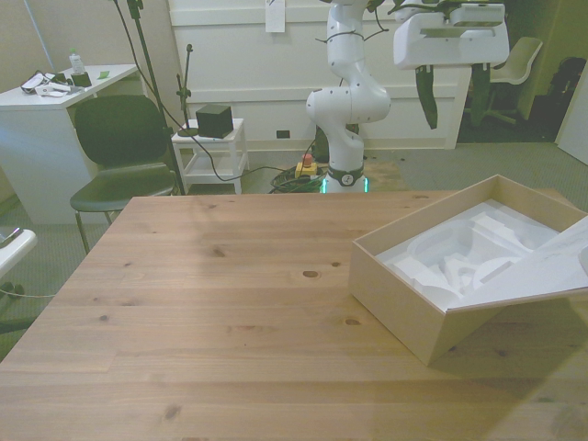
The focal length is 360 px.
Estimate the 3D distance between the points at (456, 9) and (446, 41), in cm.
4.6
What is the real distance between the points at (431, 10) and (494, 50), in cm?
13.5
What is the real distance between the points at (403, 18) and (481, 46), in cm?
13.8
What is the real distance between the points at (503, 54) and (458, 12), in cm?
11.2
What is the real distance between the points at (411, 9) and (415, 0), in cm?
1.4
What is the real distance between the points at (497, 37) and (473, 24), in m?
0.049
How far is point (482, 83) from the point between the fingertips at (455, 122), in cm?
7.7
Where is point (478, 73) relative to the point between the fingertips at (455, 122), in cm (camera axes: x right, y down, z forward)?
3.4, -7.9, -1.1
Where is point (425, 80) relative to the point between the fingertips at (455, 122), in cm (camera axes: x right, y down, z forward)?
-6.2, -6.0, -3.2
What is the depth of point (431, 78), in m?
0.585
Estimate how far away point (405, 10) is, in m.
0.567
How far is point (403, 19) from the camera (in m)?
0.583
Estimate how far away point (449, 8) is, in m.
0.559
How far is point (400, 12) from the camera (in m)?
0.583
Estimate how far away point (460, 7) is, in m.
0.560
